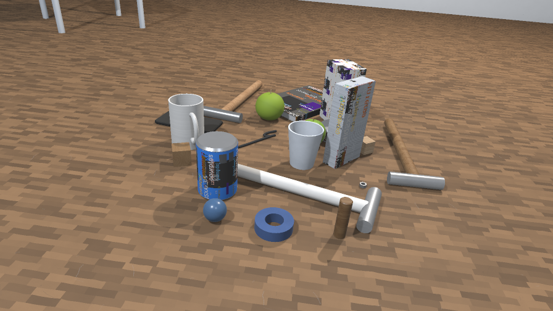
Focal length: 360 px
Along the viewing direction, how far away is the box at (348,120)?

743 mm

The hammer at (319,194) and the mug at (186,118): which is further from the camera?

The mug

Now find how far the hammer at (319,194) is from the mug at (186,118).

331 mm

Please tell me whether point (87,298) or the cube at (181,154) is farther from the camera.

The cube at (181,154)

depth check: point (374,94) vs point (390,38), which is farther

Point (390,38)

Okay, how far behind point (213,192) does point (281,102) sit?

313 mm

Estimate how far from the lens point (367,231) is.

608 mm

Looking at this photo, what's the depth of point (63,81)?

1131 mm

